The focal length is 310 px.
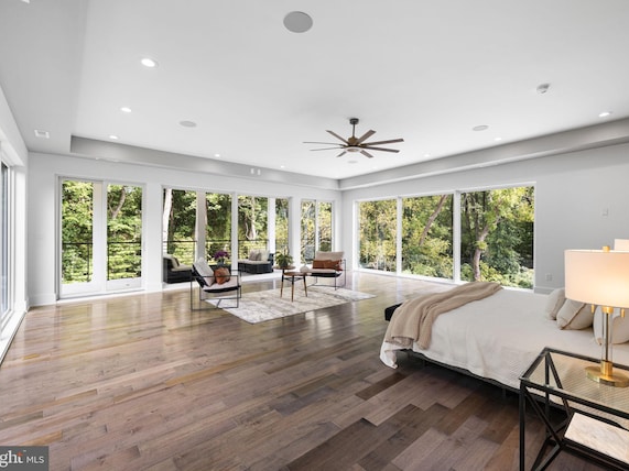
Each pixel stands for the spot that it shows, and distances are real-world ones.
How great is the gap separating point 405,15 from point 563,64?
1.88 meters

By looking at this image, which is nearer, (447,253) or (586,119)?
(586,119)

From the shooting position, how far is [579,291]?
1.53m

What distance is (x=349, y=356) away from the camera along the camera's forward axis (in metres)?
3.13

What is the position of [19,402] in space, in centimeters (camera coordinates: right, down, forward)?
(-218, 124, 238)

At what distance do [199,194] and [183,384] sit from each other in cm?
552

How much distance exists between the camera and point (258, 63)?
10.1 feet

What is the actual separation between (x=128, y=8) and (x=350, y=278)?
6970 millimetres

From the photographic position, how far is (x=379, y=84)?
11.3 ft

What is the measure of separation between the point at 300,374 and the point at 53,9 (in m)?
3.16

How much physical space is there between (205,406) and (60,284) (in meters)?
5.18

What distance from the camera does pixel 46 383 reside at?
2662mm

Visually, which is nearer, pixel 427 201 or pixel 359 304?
pixel 359 304

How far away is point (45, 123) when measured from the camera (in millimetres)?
4137

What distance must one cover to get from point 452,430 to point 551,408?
835mm

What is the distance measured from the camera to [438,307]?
283 cm

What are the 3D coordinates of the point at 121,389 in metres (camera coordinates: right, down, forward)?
(-1.54, 1.23, 2.55)

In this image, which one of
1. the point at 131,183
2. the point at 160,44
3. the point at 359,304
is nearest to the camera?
the point at 160,44

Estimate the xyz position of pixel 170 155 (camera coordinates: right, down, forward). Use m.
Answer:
(-3.00, -1.67, 6.61)

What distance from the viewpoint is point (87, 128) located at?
507 centimetres

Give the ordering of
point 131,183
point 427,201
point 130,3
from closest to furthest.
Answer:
point 130,3 < point 131,183 < point 427,201

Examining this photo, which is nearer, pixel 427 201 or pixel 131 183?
pixel 131 183

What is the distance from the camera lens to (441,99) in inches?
151
